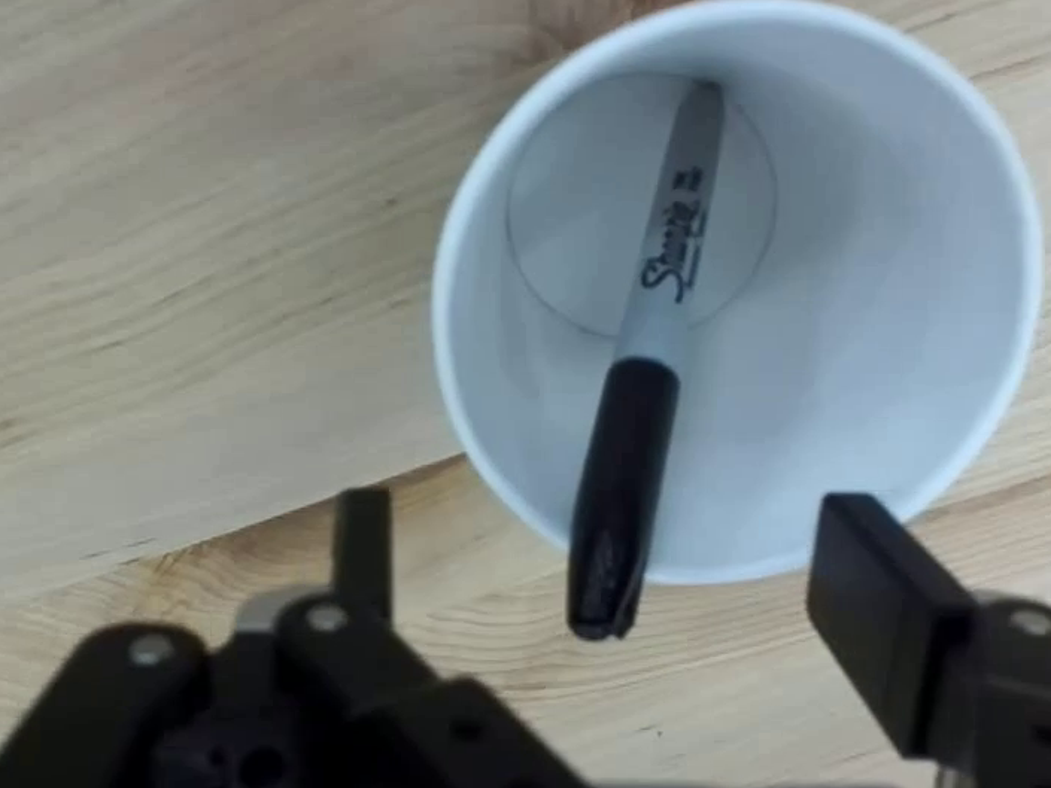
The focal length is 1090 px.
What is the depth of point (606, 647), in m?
0.307
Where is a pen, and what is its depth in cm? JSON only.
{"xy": [622, 471], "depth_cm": 17.3}
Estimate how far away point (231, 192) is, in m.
0.268
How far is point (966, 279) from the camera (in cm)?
17.4
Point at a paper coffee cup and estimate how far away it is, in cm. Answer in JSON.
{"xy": [874, 233], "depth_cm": 20.8}
